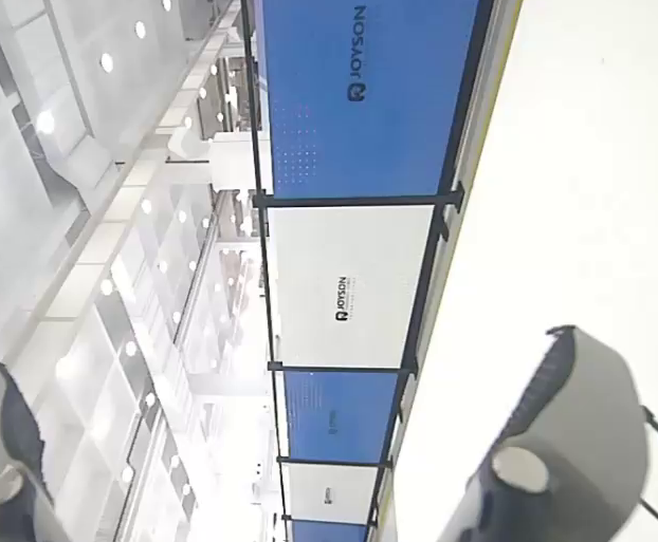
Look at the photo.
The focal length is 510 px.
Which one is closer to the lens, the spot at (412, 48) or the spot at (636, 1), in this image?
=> spot at (636, 1)
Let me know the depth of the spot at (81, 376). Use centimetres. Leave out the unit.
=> 496
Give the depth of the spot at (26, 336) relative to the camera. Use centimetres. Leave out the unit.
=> 438
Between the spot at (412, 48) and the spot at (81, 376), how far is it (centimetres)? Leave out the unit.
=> 462
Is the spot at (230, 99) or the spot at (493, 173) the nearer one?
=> spot at (493, 173)
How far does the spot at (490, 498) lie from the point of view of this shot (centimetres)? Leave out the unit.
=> 7
